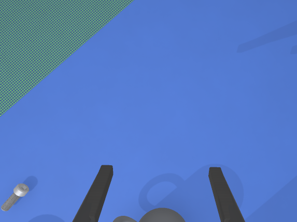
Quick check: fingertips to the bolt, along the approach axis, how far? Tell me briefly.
11.3 cm from the fingertips.
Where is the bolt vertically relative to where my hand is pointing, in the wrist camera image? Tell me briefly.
Should be 14.3 cm down.
